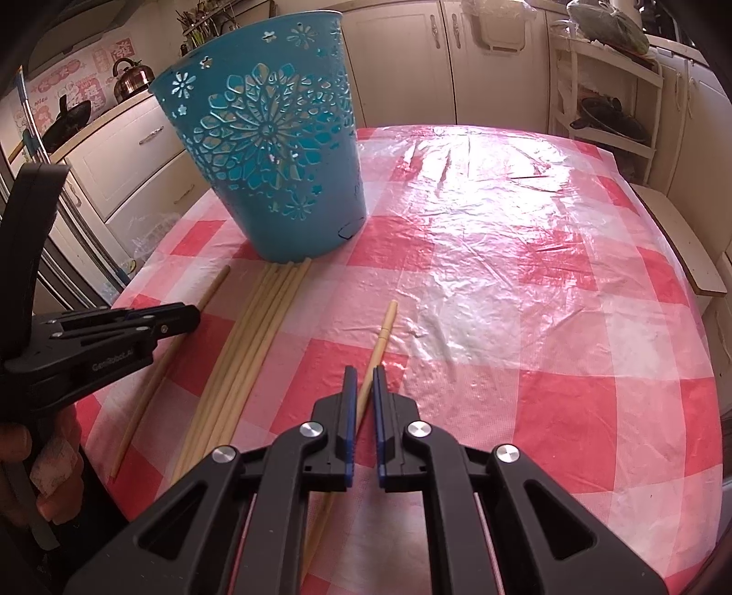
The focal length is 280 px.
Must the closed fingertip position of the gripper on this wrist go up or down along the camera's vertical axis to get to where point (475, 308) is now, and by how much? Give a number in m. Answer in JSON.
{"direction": "up", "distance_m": 0.036}

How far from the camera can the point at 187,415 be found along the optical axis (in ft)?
0.443

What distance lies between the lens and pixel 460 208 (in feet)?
0.661

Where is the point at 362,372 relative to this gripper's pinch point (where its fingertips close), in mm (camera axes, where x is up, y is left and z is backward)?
(4, 3, -7)

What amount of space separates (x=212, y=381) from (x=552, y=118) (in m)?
1.195

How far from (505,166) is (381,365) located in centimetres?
23.7

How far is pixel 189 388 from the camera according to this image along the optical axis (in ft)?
0.483

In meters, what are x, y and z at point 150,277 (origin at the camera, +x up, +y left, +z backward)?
(0.032, 0.234, -0.238)

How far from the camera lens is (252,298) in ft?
0.607

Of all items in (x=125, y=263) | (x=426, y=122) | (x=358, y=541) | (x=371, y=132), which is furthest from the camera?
(x=426, y=122)

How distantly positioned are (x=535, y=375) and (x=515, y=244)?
0.095m

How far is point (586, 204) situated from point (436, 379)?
20.7cm

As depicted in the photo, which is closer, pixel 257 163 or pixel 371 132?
pixel 257 163

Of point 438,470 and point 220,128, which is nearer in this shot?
point 438,470

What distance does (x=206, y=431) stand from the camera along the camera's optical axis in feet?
0.418

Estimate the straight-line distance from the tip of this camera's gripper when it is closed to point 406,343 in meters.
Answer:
0.029

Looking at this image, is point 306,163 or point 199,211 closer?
point 306,163

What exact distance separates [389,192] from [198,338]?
195 millimetres

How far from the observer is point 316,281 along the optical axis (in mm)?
183

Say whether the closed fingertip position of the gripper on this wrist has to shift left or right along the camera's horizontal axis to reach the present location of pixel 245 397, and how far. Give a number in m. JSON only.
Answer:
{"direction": "left", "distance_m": 0.067}

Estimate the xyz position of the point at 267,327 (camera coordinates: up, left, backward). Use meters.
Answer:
(-0.013, 0.061, -0.166)

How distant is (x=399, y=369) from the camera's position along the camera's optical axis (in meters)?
0.133

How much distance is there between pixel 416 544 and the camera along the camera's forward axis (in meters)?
0.080

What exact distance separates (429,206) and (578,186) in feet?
0.510

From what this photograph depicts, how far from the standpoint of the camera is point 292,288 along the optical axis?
0.184 metres

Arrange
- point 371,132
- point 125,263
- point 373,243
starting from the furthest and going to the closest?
point 125,263 → point 371,132 → point 373,243

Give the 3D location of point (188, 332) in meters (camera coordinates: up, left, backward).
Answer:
(-0.018, 0.126, -0.170)
